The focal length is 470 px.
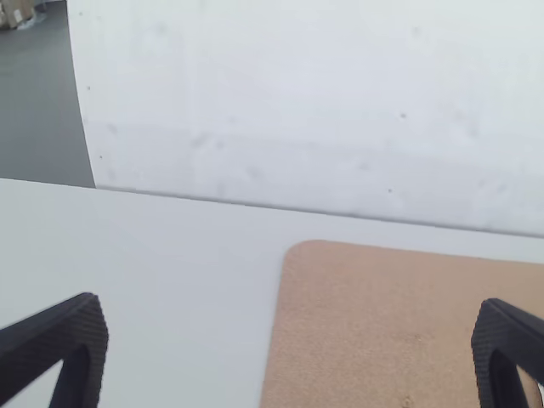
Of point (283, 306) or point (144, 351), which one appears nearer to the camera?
point (144, 351)

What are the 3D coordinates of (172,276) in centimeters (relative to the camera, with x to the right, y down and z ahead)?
(-11.9, 6.4, 45.0)

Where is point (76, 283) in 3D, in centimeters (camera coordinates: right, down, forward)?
(-22.2, 7.3, 42.9)

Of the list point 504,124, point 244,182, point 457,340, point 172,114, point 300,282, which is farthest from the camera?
point 244,182

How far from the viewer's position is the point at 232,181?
868 mm

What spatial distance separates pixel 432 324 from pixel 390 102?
43.2cm

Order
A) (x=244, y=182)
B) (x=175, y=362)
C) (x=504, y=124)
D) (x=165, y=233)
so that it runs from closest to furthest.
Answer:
1. (x=175, y=362)
2. (x=165, y=233)
3. (x=504, y=124)
4. (x=244, y=182)

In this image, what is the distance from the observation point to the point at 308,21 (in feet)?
2.212

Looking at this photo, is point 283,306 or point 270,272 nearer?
point 283,306

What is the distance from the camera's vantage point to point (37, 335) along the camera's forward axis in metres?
0.068

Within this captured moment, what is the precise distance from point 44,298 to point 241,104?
483mm

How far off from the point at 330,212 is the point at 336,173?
0.280 feet

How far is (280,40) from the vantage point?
0.698 metres

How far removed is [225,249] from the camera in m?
0.485

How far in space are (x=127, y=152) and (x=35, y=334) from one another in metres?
0.845

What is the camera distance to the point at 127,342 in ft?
1.254

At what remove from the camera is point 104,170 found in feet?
2.908

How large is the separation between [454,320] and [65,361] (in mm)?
403

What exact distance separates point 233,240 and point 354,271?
5.17 inches

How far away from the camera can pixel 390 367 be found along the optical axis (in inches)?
15.00

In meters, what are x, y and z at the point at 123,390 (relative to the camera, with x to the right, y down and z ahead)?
(-0.142, 0.149, 0.343)

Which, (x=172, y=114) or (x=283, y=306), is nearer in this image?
(x=283, y=306)

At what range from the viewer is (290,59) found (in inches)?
28.17
